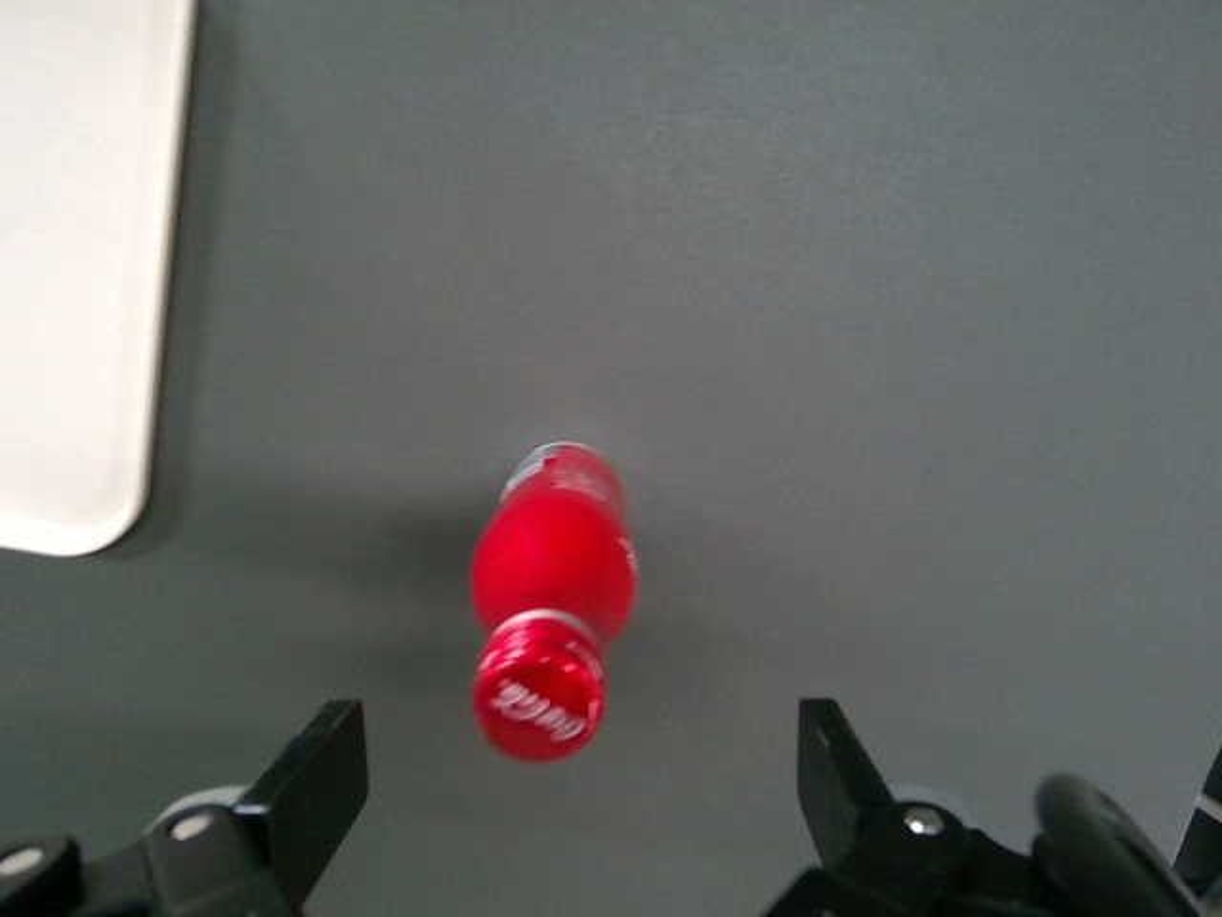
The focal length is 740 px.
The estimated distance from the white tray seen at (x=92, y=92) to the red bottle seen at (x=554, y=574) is 27.5 cm.
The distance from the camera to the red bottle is 18.8 cm.
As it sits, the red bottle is 18.3 cm tall.
